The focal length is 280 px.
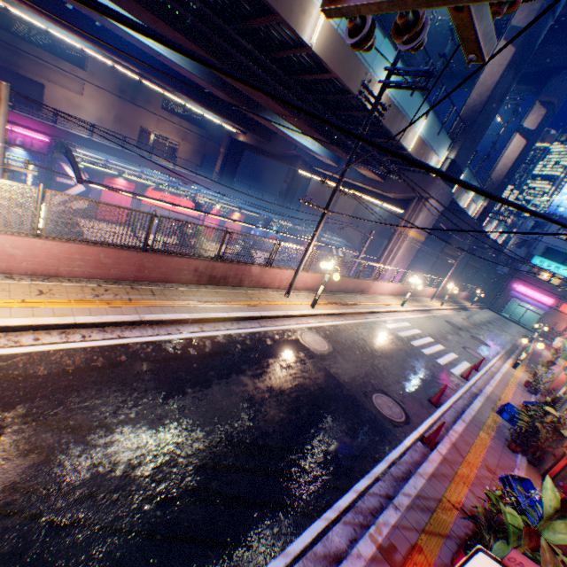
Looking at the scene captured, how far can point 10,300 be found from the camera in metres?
6.04

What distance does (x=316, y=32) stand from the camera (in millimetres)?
10641

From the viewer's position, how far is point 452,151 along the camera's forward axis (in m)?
21.2

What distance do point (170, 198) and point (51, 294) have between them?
26.7 meters

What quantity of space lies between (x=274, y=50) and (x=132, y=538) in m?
16.2

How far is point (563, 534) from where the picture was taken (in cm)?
385

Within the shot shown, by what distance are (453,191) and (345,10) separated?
1161 inches

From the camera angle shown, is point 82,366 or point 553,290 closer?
point 82,366

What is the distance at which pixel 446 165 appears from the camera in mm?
21281

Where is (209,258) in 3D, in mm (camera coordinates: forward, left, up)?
(9961, 2599, 887)

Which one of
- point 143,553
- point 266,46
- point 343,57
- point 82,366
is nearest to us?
point 143,553

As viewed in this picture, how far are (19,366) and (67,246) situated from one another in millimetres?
3274

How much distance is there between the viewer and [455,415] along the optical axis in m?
9.88

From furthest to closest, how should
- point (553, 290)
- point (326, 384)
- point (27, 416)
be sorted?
point (553, 290) → point (326, 384) → point (27, 416)

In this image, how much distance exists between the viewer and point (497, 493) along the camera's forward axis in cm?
512

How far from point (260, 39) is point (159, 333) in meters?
12.9

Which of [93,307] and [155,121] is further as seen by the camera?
[155,121]

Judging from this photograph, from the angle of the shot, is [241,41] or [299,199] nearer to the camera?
[299,199]

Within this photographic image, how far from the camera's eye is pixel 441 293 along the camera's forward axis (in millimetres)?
31734

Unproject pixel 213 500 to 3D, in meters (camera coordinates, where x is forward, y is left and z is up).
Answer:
(4.38, 1.09, -3.36)

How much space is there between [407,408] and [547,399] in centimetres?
471

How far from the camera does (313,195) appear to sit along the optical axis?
42500 millimetres

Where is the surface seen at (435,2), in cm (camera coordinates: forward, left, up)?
(100, -54, 100)
